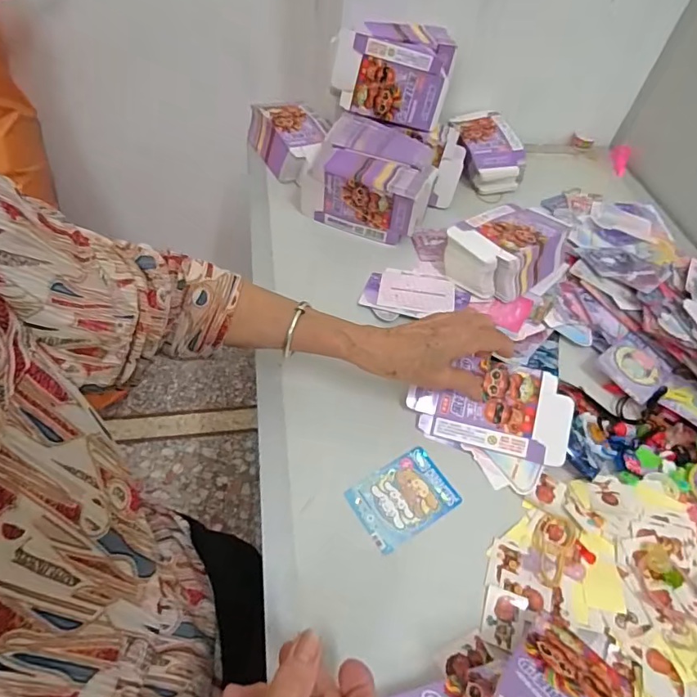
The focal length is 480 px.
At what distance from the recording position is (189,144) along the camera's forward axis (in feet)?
3.179

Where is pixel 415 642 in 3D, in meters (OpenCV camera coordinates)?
(0.050, 0.216, 0.355)

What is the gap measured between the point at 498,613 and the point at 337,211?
46.8 cm

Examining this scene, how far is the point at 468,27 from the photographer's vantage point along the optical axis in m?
0.659

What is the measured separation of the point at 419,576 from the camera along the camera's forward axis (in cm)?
38.4

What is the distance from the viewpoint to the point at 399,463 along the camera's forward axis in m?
0.441

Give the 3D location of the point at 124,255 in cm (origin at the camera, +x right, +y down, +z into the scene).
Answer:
(-15.6, -6.5, 33.8)

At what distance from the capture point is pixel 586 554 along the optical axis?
0.397 meters

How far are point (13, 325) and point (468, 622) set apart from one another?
35.8cm

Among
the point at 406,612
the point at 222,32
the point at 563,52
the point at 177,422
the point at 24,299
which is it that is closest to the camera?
the point at 24,299

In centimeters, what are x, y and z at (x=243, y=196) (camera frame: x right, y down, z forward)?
(-22.1, -31.8, 101.4)

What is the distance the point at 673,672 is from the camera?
0.344 metres

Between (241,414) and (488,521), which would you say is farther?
(241,414)

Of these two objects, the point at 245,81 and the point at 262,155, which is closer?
the point at 262,155

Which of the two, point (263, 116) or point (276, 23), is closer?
point (263, 116)

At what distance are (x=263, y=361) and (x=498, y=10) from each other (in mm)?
538

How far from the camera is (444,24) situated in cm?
66.7

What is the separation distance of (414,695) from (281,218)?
1.695 ft

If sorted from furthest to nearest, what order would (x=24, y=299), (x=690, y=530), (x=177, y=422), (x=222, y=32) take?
(x=177, y=422), (x=222, y=32), (x=690, y=530), (x=24, y=299)

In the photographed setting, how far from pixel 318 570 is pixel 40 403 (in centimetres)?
24.4

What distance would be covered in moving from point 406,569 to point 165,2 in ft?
3.168

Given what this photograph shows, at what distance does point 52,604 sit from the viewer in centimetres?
23.1

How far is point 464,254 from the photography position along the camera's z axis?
561mm
